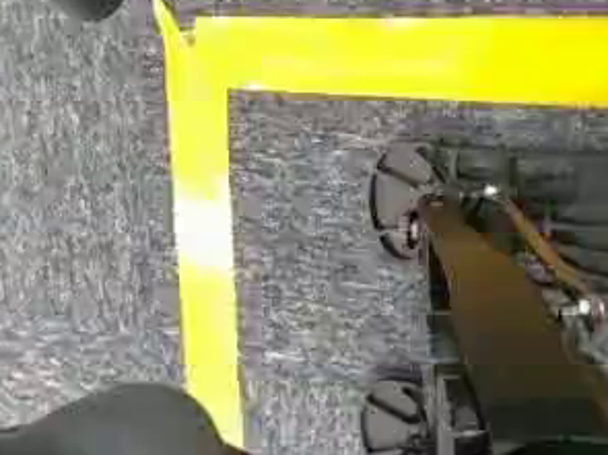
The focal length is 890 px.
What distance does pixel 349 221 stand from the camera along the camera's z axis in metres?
0.823

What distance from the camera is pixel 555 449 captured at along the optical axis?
1.079ft

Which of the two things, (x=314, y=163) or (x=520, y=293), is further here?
(x=314, y=163)

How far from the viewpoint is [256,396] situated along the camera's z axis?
94.8cm

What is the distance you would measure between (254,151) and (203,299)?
7.26 inches

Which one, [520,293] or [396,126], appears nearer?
[520,293]

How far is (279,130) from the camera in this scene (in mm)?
829

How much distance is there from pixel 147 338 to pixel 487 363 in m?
0.659

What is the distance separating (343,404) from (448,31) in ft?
1.263

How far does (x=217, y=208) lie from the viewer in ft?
2.934

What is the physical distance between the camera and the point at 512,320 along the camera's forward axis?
44.7 cm

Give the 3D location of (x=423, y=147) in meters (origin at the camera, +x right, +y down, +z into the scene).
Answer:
(0.098, -0.068, 0.751)

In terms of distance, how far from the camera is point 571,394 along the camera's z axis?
0.367 meters

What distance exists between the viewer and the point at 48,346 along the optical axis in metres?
1.086

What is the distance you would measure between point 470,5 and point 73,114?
45.7cm

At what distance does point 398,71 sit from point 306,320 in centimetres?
27.0

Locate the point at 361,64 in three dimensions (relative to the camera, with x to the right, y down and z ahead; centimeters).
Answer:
(4.8, -14.1, 76.7)

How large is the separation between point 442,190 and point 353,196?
10.1 cm

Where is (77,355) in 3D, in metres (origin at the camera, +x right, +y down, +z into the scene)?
(-0.276, 0.154, 1.067)

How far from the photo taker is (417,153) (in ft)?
2.478

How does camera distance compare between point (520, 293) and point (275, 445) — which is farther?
point (275, 445)
